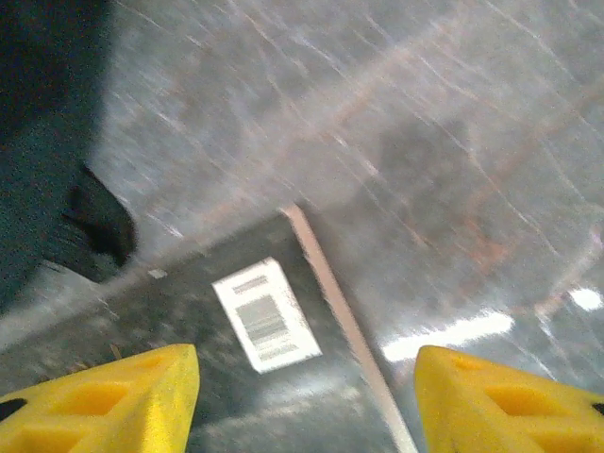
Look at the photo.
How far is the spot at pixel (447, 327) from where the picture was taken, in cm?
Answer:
Roughly 13.6 cm
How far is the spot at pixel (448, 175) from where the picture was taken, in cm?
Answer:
Roughly 12.7 cm
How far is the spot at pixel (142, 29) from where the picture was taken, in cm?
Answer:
Roughly 15.1 cm
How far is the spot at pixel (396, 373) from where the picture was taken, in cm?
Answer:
Roughly 14.5 cm
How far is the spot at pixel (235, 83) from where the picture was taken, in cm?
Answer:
Roughly 14.4 cm
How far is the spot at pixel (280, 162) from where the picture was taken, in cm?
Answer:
Roughly 14.4 cm
